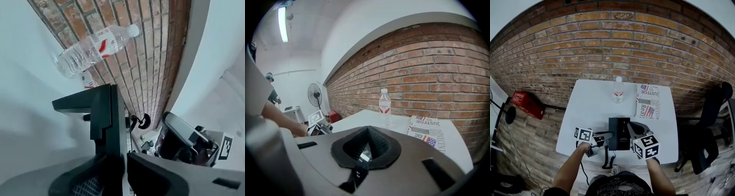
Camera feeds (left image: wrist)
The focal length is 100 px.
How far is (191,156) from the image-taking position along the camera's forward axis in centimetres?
16.2

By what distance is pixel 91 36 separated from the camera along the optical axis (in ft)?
0.690

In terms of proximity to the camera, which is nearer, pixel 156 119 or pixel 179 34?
pixel 179 34

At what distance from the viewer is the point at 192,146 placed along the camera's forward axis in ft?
0.498

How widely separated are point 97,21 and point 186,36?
61.8 cm

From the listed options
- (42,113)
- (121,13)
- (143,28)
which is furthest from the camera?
(143,28)

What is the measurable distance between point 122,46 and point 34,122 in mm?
254

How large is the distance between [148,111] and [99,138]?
4.301ft

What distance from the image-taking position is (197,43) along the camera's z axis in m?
0.495

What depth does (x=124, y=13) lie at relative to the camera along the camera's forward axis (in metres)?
0.345

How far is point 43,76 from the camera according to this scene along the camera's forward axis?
150 mm

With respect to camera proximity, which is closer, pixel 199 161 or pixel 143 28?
pixel 199 161

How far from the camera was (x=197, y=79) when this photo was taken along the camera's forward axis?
90.8 centimetres

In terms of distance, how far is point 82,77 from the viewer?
1.326 ft

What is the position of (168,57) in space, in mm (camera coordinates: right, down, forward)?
(337, -304, 676)

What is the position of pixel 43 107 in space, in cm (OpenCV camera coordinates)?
(-11.3, 1.2, 11.9)

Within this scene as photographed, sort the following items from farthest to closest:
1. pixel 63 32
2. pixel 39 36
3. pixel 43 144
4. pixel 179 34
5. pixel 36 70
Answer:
pixel 179 34 > pixel 63 32 > pixel 39 36 > pixel 36 70 > pixel 43 144

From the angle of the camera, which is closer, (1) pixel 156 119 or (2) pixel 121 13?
(2) pixel 121 13

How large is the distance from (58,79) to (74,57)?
0.066 meters

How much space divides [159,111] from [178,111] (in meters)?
0.389

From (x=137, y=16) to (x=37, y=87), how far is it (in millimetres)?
474

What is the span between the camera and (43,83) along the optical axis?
5.62 inches

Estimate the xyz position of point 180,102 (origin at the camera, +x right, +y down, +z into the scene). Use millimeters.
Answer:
(762, 48, 1215)
